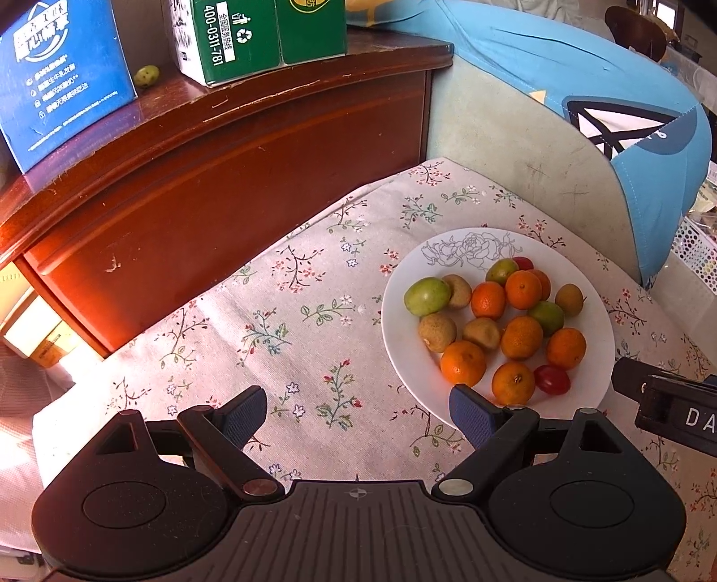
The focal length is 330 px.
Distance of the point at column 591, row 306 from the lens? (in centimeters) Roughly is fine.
25cm
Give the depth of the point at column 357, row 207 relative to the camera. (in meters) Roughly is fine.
0.34m
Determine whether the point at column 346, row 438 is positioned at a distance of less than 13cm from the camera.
no
